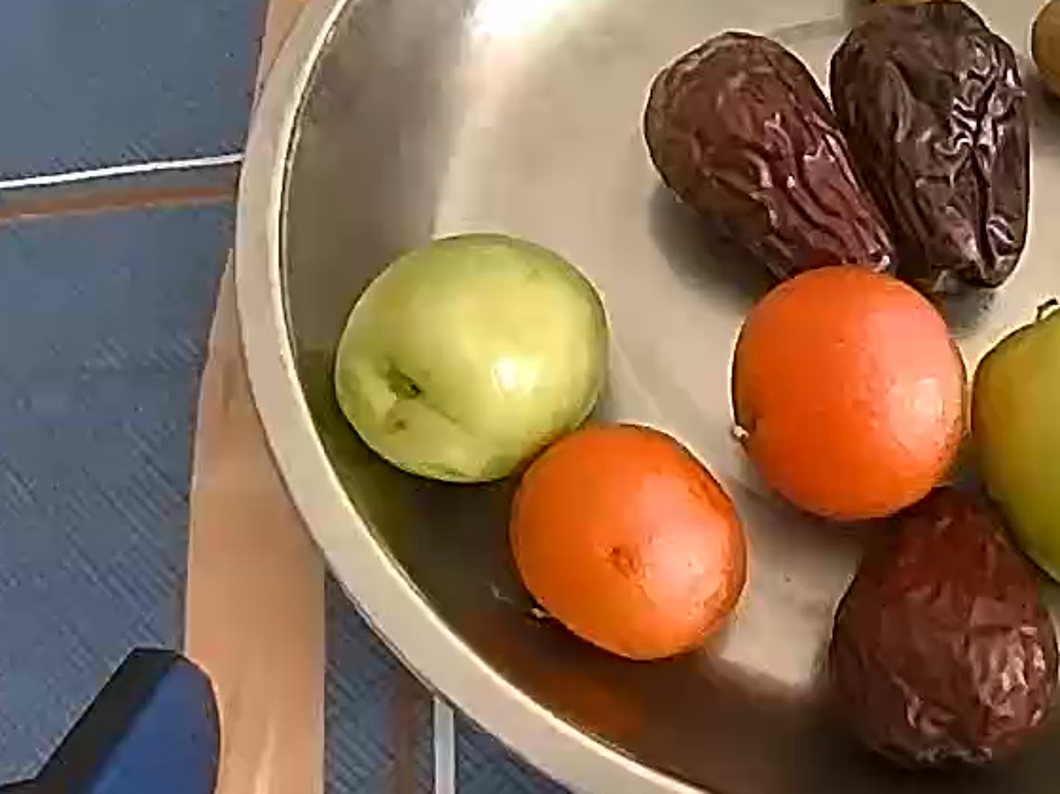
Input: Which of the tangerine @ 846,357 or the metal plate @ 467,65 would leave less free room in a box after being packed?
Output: the metal plate
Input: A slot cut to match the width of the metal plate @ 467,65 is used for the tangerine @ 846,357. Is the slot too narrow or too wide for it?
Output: too wide
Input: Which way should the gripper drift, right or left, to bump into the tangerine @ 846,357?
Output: right
